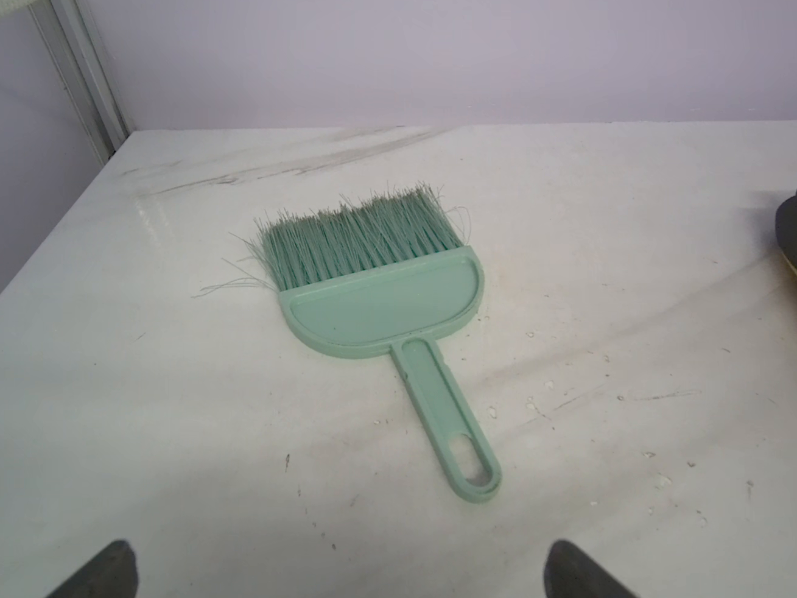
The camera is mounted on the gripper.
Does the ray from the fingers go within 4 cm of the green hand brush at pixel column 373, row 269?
yep
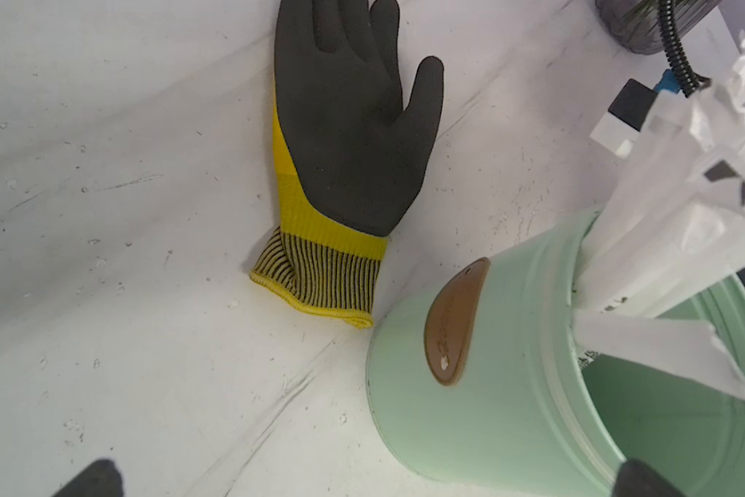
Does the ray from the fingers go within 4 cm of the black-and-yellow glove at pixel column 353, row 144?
yep
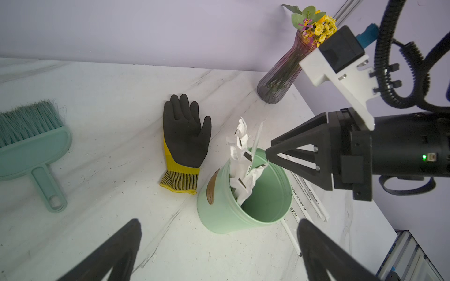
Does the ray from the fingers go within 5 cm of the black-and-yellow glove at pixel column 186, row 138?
nope
